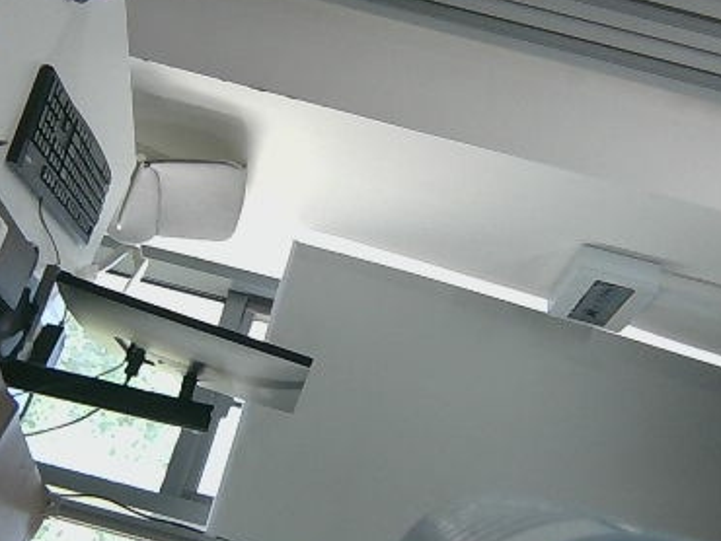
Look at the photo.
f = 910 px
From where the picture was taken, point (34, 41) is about 4 ft away.
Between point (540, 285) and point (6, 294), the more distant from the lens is point (540, 285).
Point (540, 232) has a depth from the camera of 9 ft.
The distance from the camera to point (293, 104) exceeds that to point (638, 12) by 6 ft.
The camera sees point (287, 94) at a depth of 8 ft.
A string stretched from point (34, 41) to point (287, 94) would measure 4 ft.
